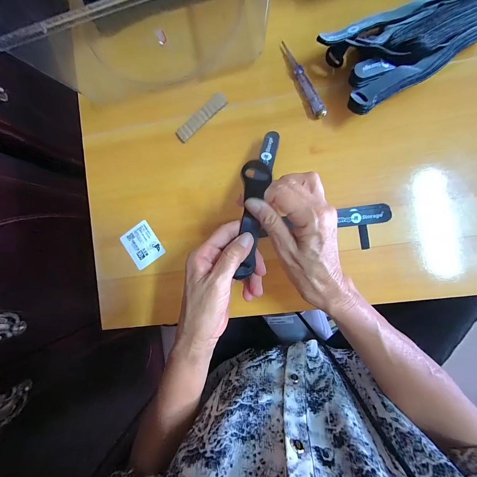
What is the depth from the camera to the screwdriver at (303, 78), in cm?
32.2
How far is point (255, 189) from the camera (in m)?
0.214
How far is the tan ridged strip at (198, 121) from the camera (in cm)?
34.3
